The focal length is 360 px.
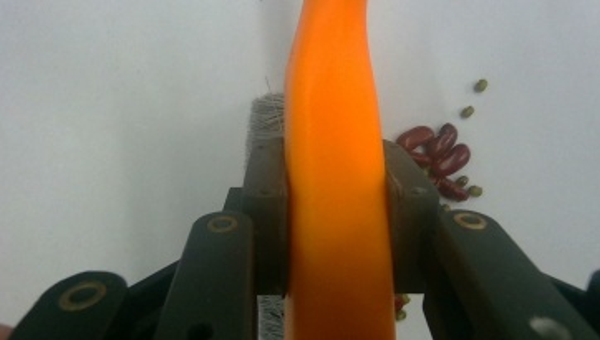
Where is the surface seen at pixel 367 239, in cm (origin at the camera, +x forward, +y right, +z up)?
(7.8, 1.5, -1.5)

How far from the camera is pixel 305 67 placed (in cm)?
8.9

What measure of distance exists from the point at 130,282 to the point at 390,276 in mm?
108

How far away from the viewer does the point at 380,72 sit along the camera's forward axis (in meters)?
0.150

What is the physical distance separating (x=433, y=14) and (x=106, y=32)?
0.471ft

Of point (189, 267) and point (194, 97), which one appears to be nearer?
point (189, 267)

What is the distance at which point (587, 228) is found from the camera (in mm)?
136

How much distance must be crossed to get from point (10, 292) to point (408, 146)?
6.62 inches

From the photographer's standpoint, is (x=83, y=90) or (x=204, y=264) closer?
(x=204, y=264)

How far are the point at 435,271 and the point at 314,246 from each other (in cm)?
2.5

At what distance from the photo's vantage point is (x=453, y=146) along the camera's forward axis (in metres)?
0.143

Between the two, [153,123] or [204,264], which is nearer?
[204,264]

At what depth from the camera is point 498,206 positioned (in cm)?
13.9

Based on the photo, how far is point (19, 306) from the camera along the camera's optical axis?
140 mm

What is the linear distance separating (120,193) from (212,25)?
3.22 inches

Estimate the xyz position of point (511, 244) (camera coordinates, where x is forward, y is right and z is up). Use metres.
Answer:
(0.066, 0.039, -0.014)

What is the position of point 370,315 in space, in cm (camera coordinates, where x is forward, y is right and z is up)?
(7.5, 1.5, -3.1)

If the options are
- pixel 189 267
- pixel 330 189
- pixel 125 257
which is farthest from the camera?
pixel 125 257

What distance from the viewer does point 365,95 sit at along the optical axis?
0.088 meters

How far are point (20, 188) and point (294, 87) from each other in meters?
0.133

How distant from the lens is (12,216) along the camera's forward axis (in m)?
0.147

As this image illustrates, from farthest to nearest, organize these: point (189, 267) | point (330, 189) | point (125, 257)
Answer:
point (125, 257)
point (330, 189)
point (189, 267)

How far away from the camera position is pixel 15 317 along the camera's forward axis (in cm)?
14.0
